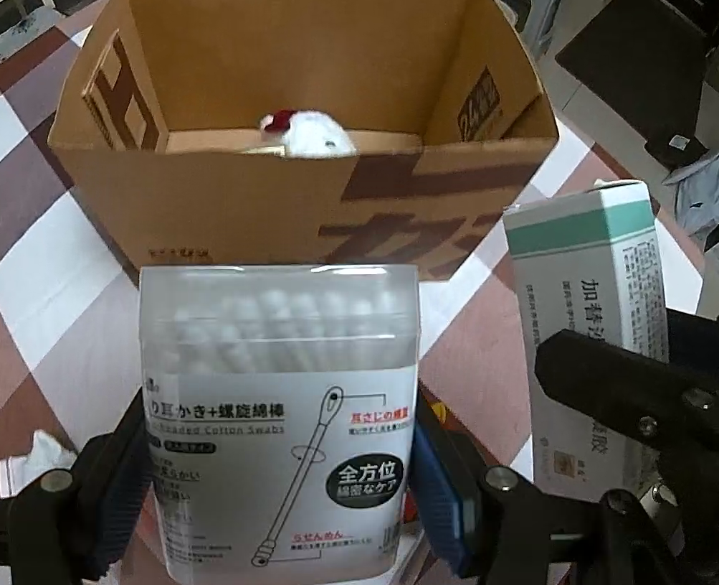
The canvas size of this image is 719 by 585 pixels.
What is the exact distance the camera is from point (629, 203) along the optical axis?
0.097m

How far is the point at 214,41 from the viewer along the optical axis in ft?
0.826

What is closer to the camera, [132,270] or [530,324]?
[530,324]

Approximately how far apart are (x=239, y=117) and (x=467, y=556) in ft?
1.122

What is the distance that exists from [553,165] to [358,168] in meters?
0.304

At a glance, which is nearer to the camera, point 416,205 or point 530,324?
point 530,324

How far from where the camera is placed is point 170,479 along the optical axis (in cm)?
8.0

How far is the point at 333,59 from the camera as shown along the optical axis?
0.920 ft

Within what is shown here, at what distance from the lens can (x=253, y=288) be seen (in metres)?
0.084

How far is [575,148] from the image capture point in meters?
0.405

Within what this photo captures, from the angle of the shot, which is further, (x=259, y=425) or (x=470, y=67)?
(x=470, y=67)

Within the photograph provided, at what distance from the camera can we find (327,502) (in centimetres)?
8.8

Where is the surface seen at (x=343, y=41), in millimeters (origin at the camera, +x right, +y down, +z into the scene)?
(-5, -170, 266)

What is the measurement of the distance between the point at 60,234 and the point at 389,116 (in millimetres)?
288

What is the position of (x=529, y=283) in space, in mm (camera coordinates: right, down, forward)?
(47, -2, 116)

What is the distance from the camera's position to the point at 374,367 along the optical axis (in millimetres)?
90

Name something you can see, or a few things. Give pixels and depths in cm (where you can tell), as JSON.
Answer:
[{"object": "cardboard box", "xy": [262, 210], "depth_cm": 19.8}, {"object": "clear cotton swab box", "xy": [278, 429]}]

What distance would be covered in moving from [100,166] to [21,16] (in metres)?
1.484
